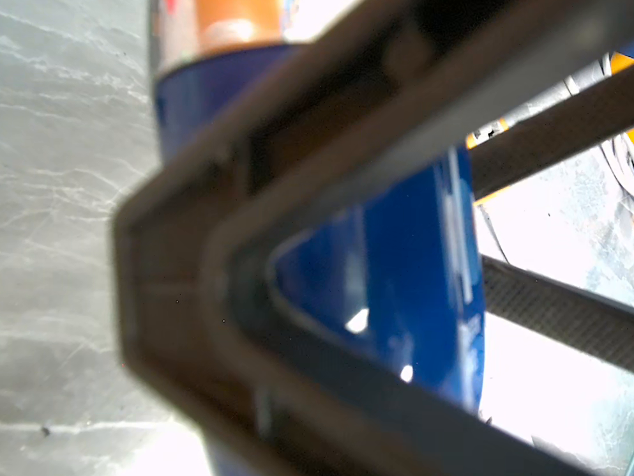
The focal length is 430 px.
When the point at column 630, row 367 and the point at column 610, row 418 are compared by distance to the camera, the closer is the point at column 630, row 367.
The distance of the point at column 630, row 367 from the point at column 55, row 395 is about 6 inches.
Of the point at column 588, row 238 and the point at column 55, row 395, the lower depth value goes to the point at column 55, row 395.
